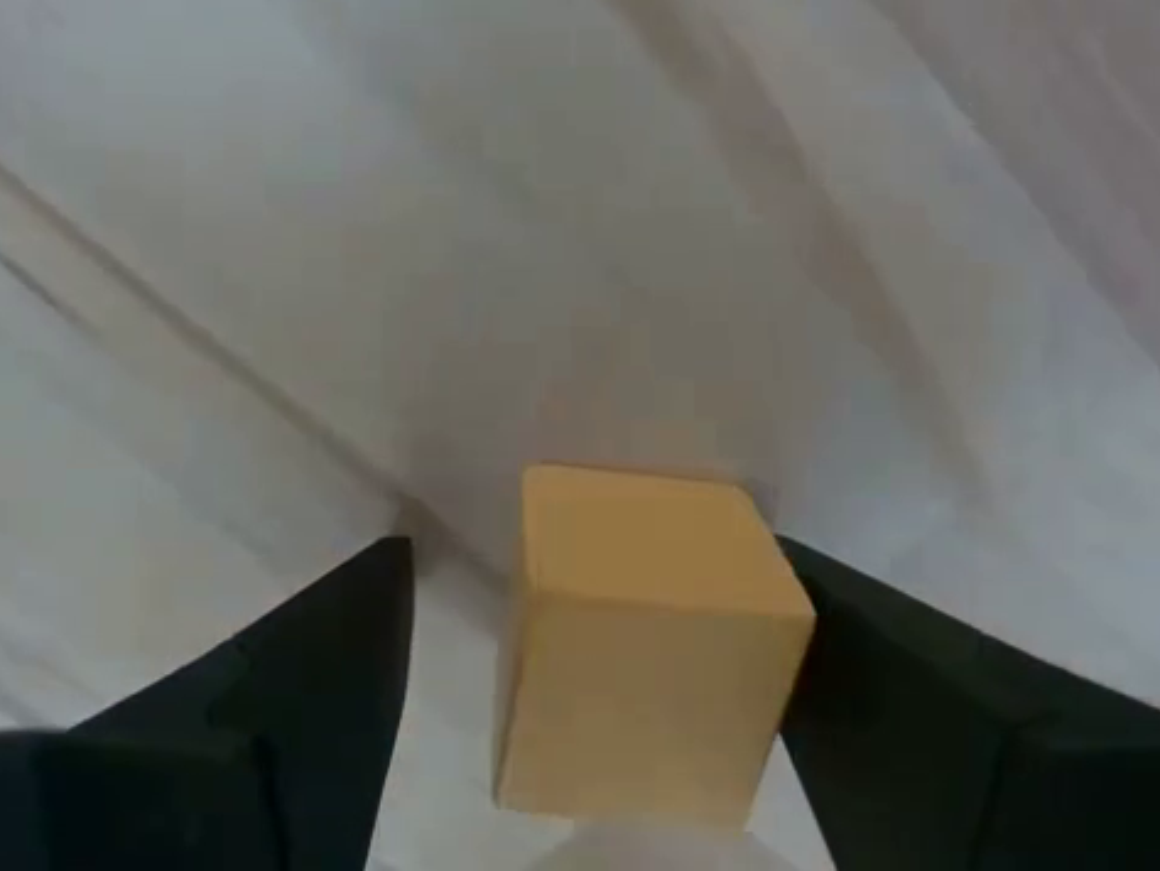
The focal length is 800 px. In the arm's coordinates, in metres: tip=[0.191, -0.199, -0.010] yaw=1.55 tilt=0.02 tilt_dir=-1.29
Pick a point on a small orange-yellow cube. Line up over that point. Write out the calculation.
Small orange-yellow cube: at (651, 631)
Going straight down, the gripper lands at: (581, 570)
Offset right in the picture ≈ 0.005 m
Offset up in the picture ≈ 0.008 m (measured in the arm's xy plane; from this camera angle, the point appears below the landing spot)
Picture right, in the arm's axes = (cos(yaw), sin(yaw)) = (cos(1.55), sin(1.55)) = (0.021, 1.000)
Picture up, in the arm's axes = (-sin(yaw), cos(yaw)) = (-1.000, 0.021)
Move = offset right × picture right + offset up × picture up = 0.005 × (0.021, 1.000) + 0.008 × (-1.000, 0.021) = (-0.008, 0.005) m
Goal = tip + move = (0.191, -0.199) + (-0.008, 0.005) = (0.183, -0.194) m
Distance to move = √((-0.008)² + 0.005²) = 0.009 m
Already lined up (within 0.02 m)? 0.009 < 0.02, so yes
